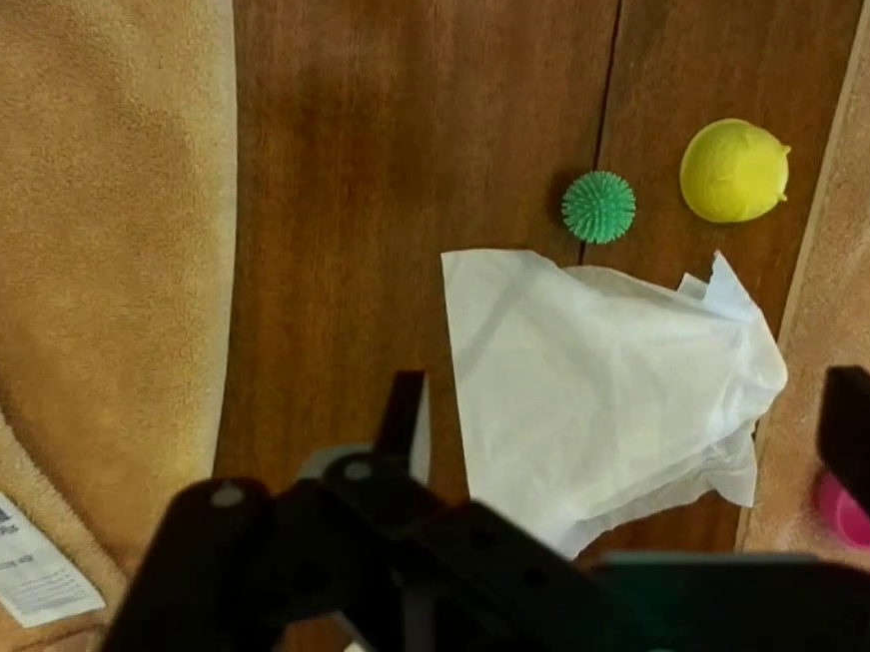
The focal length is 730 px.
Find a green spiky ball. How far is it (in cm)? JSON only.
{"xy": [597, 206], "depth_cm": 38.7}
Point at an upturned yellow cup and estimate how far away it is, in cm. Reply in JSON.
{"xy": [734, 170], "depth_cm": 39.6}
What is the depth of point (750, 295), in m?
0.45
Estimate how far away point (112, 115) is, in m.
0.35
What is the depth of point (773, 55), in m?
0.42
